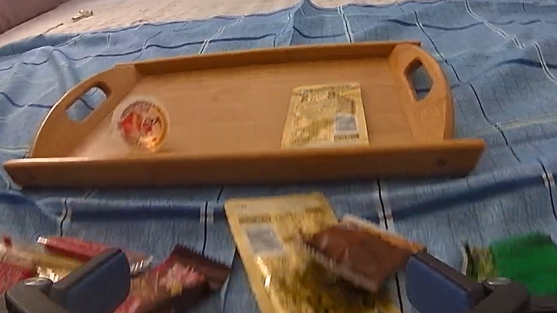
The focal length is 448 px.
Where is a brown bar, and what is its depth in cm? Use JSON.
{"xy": [353, 246], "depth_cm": 21.2}
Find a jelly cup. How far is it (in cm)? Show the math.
Pixel: (143, 125)
Opposite edges: (125, 141), (161, 105)
Size in the image = √((161 - 125)² + (141 - 105)²) = 51 px
True size ≈ 4.2 cm
Distance from the camera = focal length × true size / size in the image = 448 × 4.2 / 51 = 36.9 cm
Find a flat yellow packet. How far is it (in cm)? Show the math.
Pixel: (327, 116)
Opposite edges: (287, 118), (364, 114)
Size in the image = √((364 - 287)² + (118 - 114)²) = 77 px
True size ≈ 6.4 cm
Distance from the camera = focal length × true size / size in the image = 448 × 6.4 / 77 = 37.2 cm
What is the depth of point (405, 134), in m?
0.331
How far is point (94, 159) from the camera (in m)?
0.316
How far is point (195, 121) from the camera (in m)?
0.402
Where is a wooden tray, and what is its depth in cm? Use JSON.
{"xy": [399, 163], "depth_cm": 28.4}
